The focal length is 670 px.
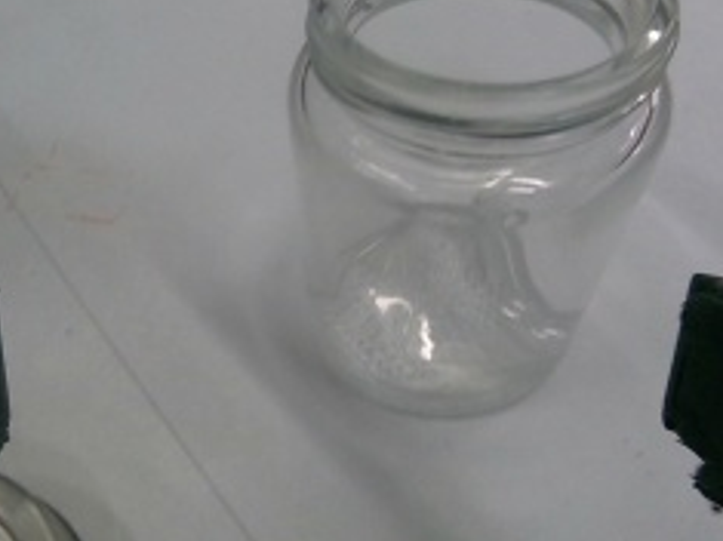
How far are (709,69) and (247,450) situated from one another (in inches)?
8.94

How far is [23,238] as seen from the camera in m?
0.215

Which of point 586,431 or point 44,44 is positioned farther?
point 44,44

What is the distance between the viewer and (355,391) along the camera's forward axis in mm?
185

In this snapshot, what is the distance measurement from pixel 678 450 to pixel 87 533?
14.8 centimetres

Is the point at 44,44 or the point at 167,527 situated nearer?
the point at 167,527

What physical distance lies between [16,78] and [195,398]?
0.176m

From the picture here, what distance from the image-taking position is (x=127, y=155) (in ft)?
0.786

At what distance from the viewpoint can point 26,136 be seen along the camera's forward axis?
9.63 inches

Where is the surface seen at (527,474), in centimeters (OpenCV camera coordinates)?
(4.0, 5.0, 17.2)

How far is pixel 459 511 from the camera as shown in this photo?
0.166 metres

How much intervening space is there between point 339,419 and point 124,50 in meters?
0.194

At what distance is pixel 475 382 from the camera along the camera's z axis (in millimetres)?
187

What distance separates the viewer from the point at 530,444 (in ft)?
0.581

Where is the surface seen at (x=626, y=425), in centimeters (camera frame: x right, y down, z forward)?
(6.6, 4.0, 18.1)

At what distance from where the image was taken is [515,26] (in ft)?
0.958
